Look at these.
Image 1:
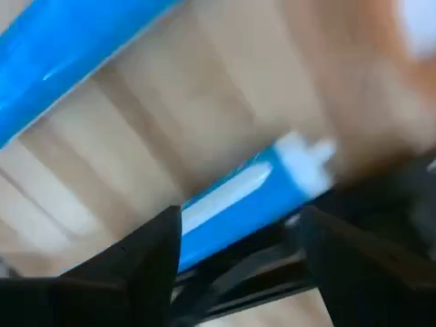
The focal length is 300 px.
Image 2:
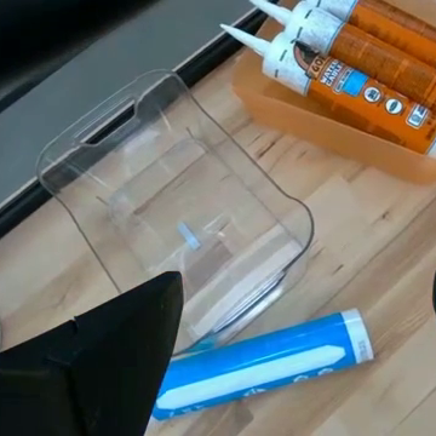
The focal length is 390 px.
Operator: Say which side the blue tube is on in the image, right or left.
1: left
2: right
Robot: 2
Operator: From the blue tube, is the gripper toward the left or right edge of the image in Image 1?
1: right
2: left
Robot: 1
